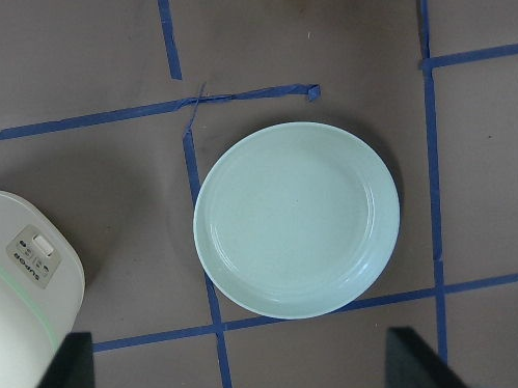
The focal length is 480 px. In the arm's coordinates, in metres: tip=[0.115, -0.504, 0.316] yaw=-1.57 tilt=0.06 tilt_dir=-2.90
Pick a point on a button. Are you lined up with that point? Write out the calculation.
Button: at (39, 241)
Where the gripper would land: (209, 179)
Offset right in the picture ≈ -0.146 m
Offset up in the picture ≈ -0.041 m
Picture right, in the arm's axes = (cos(yaw), sin(yaw)) = (cos(-1.57), sin(-1.57)) = (0.001, -1.000)
Picture up, in the arm's axes = (-sin(yaw), cos(yaw)) = (1.000, 0.001)
Move = offset right * picture right + offset up * picture up = -0.146 * (0.001, -1.000) + (-0.041) * (1.000, 0.001) = (-0.041, 0.146) m
New position = tip + move = (0.115, -0.504) + (-0.041, 0.146) = (0.074, -0.358) m
Distance to move = sqrt((-0.041)^2 + 0.146^2) = 0.152 m
Lined up (within 0.02 m)? 0.152 >= 0.02, so no
